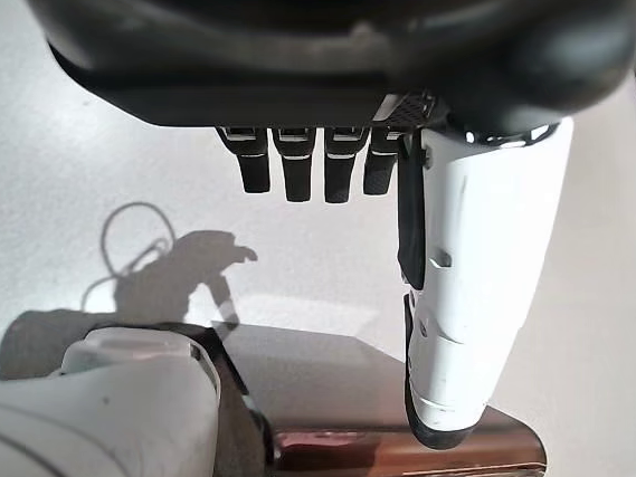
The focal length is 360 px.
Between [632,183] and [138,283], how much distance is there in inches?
60.86

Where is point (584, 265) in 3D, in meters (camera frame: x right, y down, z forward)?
(0.754, 0.076, 1.026)

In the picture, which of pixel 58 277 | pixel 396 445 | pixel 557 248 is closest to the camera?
pixel 396 445

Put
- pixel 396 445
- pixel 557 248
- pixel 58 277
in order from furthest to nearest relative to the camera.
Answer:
pixel 557 248 → pixel 58 277 → pixel 396 445

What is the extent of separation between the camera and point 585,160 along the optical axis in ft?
3.756

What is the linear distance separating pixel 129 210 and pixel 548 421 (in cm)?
99.1

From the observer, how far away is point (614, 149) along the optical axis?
1.240 metres

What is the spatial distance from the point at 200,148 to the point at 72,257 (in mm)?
261

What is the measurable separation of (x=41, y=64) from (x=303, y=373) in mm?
651

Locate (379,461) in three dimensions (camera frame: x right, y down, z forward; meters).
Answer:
(0.041, 0.150, 0.250)

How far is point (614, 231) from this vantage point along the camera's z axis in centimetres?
112.7

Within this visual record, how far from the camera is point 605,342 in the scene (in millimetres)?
997

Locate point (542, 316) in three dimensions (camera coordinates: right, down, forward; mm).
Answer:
(561, 196, 911)

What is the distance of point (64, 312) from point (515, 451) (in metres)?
0.561

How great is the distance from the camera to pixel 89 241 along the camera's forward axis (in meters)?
0.537

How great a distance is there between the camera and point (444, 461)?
0.901 feet

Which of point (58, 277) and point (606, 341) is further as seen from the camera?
point (606, 341)

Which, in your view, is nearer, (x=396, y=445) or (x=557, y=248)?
(x=396, y=445)

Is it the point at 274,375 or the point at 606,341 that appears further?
the point at 606,341

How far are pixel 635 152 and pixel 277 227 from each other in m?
1.421

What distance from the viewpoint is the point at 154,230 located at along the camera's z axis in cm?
57.8

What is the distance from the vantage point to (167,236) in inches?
23.00

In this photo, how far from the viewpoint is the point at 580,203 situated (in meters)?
1.081
